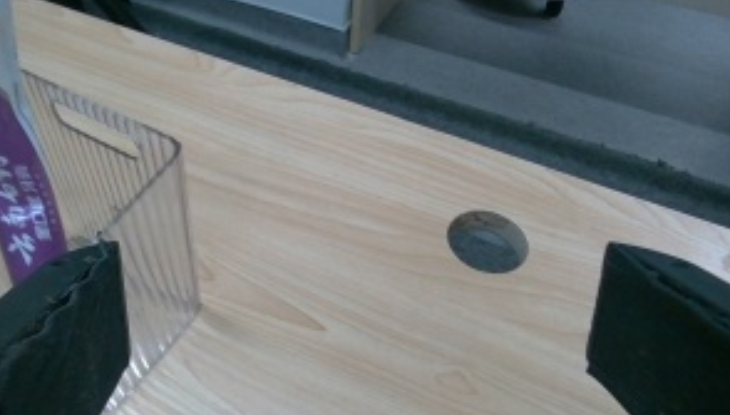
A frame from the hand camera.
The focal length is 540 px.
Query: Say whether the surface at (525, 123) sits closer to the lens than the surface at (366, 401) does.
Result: No.
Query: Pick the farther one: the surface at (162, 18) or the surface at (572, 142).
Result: The surface at (162, 18).
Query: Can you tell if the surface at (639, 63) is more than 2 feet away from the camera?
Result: Yes.
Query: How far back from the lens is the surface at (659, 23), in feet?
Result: 6 feet.
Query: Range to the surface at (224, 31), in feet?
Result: 5 feet.
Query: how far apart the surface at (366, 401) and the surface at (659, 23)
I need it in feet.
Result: 6 feet.
